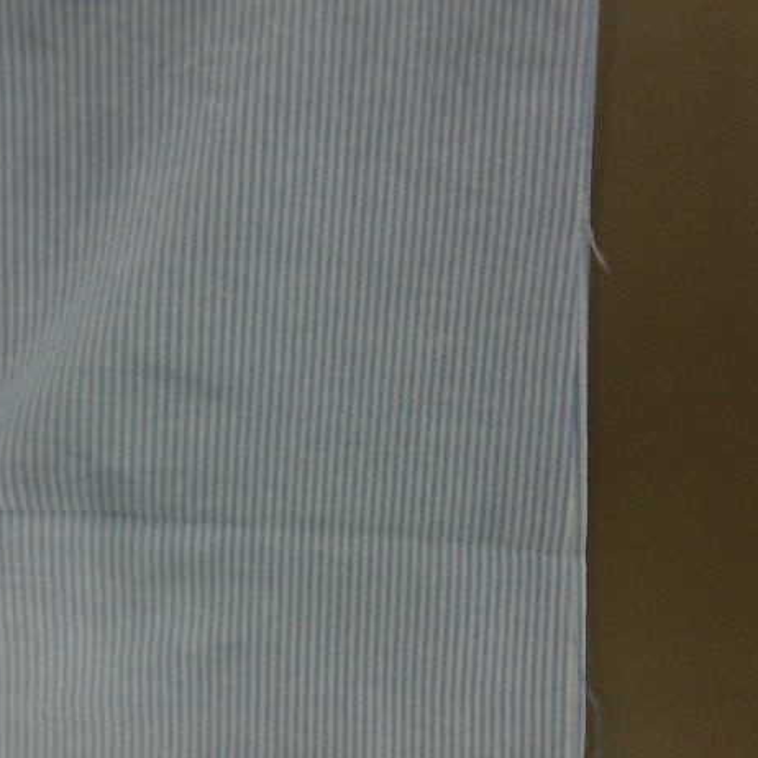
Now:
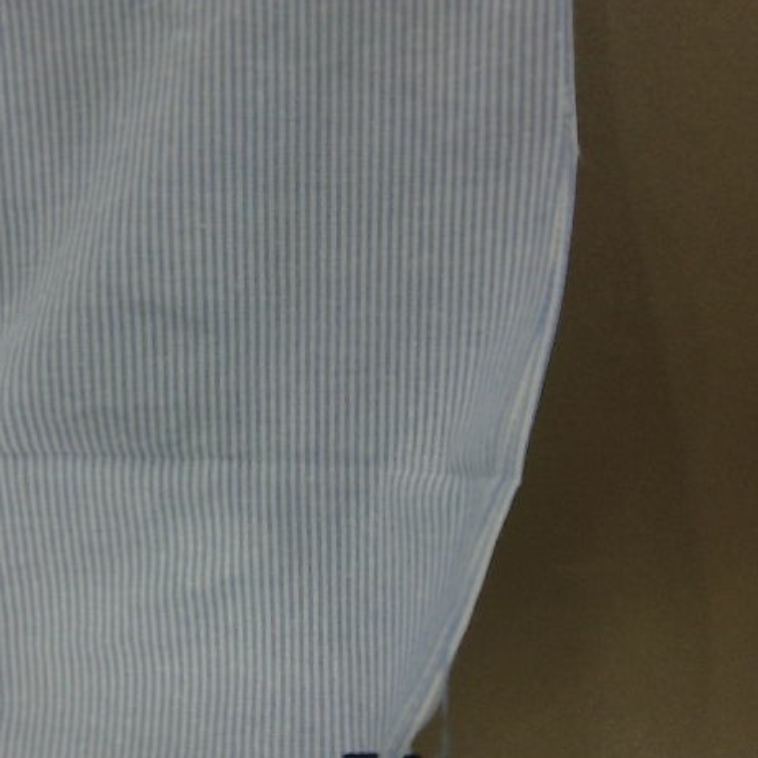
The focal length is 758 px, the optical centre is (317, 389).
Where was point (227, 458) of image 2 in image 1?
[231, 523]
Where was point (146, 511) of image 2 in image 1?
[146, 573]
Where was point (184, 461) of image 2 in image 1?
[187, 525]
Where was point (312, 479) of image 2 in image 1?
[316, 548]
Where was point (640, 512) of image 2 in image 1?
[626, 591]
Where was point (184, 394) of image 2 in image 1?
[193, 459]
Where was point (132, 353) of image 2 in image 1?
[143, 416]
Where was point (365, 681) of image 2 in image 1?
[356, 747]
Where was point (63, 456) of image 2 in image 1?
[63, 516]
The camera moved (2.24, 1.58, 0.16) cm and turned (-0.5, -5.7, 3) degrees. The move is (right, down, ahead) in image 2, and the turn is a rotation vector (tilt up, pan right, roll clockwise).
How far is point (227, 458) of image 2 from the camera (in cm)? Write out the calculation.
Same point in image 1: (231, 523)
Lens distortion: small
Corrected for the turn = (231, 523) rotated by (0.5, 5.7, -3) degrees = (314, 518)
Shift in x = 314 - 227 = 87 px
Pixels from centre = 314 - 317 = -3 px
Depth = (focal length * move right - pixels from centre * move ahead) / shift = (758 * 2.24 - (-3) * 0.16) / 87 = (1697.92 - (-0.48)) / 87 = 1698.4 / 87 = 19.5 cm
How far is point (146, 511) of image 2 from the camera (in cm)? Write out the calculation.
Same point in image 1: (146, 573)
Lens distortion: small
Corrected for the turn = (146, 573) rotated by (0.5, 5.7, -3) degrees = (233, 570)
Shift in x = 233 - 146 = 87 px
Pixels from centre = 233 - 317 = -84 px
Depth = (focal length * move right - pixels from centre * move ahead) / shift = (758 * 2.24 - (-84) * 0.16) / 87 = (1697.92 - (-13.44)) / 87 = 1711.36 / 87 = 19.7 cm
